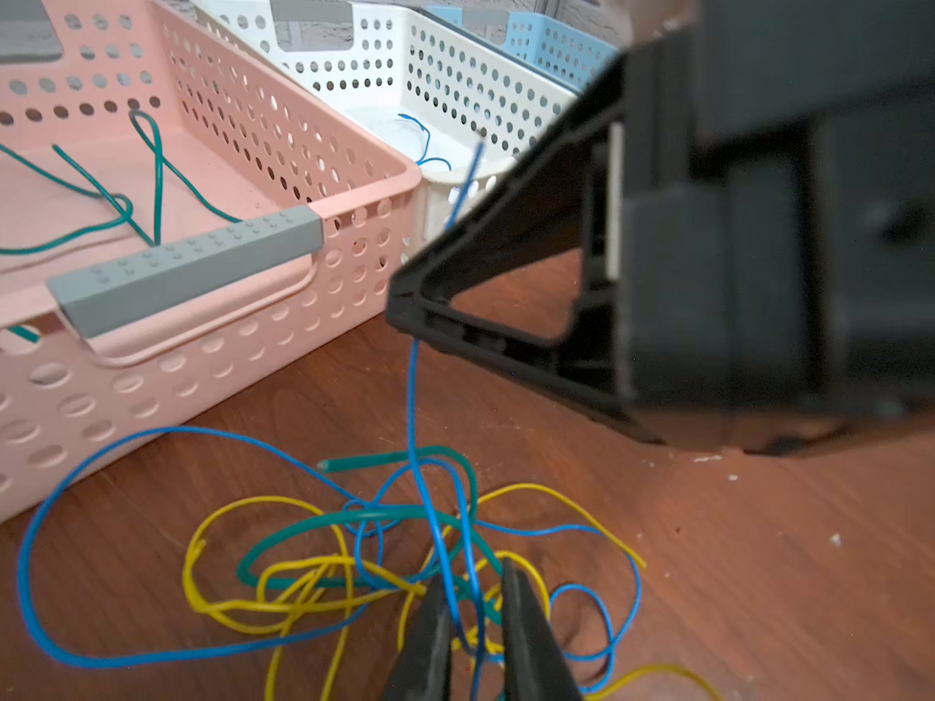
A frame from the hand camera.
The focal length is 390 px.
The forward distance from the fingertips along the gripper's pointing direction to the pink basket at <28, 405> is 3.9 centimeters.
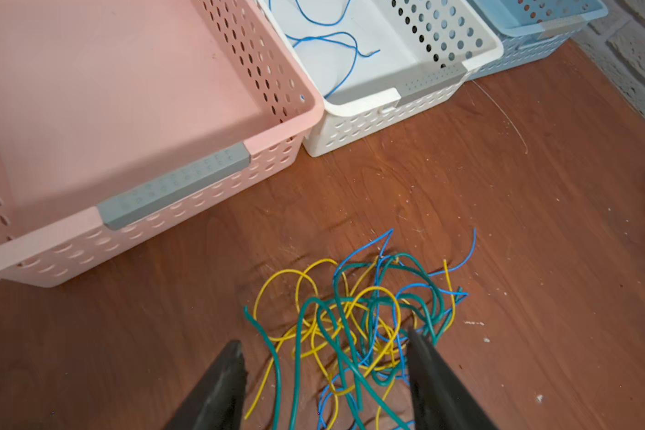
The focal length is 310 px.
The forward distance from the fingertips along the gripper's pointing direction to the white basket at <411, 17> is 34.8 centimeters.
